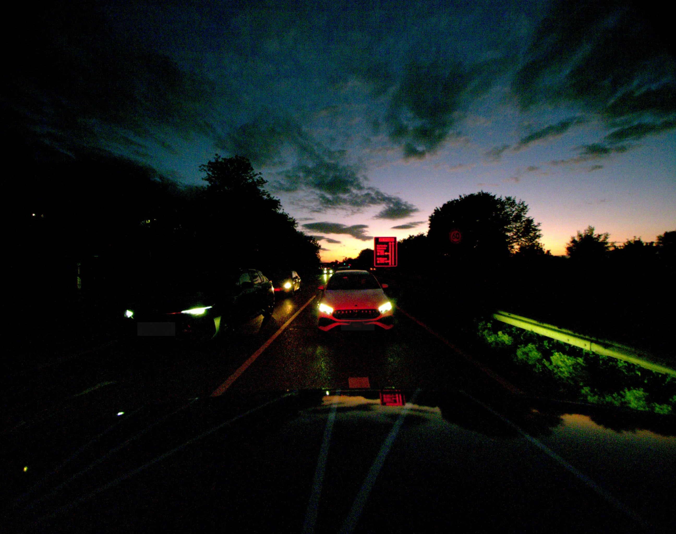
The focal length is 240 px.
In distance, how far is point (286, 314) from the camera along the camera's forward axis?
871 centimetres

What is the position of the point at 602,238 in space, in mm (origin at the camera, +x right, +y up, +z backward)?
(30910, 3705, -27873)

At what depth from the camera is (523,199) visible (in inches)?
1133

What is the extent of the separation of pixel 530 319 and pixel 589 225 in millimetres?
37192

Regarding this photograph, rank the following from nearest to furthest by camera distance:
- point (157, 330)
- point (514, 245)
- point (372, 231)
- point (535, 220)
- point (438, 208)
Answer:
point (157, 330), point (372, 231), point (535, 220), point (514, 245), point (438, 208)

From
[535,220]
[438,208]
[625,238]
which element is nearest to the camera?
[535,220]

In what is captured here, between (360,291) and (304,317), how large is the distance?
2385mm

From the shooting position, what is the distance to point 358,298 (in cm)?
576

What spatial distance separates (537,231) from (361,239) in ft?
71.0

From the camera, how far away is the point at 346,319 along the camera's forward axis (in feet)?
16.7

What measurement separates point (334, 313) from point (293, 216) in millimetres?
59897

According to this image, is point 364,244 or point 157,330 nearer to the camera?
point 157,330

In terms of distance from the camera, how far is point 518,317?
4.36m

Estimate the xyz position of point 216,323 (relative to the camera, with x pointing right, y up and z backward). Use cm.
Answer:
(-239, -105, -462)

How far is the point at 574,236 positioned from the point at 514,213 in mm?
10425

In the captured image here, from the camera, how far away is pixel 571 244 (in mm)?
30159

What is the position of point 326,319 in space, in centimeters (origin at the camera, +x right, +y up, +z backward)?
(-29, -109, -517)

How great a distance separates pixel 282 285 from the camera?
13.1m

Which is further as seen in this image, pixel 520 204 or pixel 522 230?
pixel 522 230

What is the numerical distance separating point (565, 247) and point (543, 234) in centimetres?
732

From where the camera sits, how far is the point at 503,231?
1093 inches

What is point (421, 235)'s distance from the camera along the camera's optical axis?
178ft

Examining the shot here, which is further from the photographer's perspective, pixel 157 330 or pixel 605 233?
pixel 605 233
